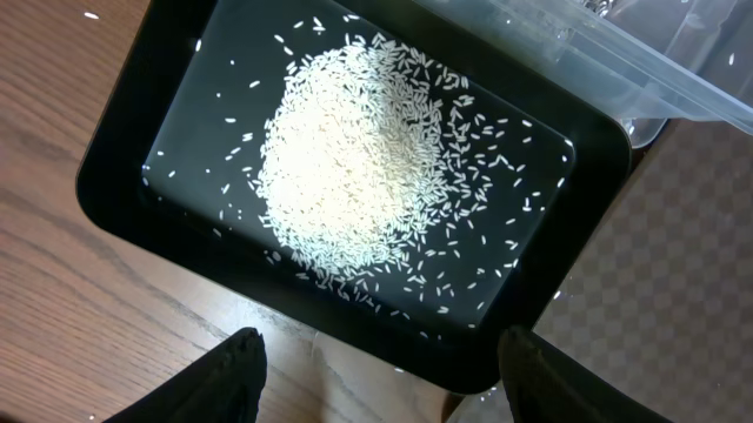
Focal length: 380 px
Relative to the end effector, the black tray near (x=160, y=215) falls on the left.
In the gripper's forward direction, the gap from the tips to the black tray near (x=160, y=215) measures 5.9 in.
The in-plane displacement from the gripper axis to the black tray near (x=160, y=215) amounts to 5.6 in left and 1.5 in down.
